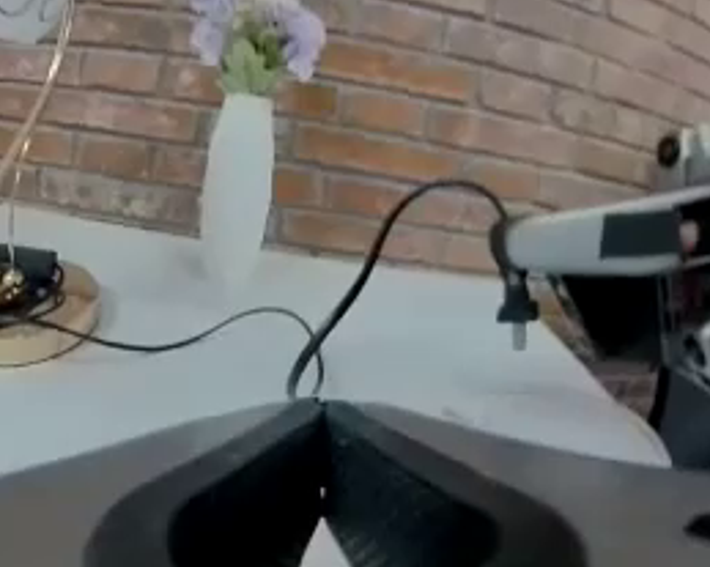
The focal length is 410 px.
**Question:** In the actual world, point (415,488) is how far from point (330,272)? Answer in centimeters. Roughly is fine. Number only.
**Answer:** 49

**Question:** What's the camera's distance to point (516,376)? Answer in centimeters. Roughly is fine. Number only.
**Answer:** 42

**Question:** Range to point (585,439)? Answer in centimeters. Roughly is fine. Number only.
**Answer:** 34

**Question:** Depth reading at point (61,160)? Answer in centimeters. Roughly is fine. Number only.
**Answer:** 50

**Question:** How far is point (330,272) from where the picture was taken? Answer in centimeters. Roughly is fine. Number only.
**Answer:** 57

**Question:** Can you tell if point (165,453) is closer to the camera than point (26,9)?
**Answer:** yes

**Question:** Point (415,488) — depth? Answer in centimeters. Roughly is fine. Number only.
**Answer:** 8

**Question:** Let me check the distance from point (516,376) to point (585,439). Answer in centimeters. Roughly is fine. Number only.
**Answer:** 10

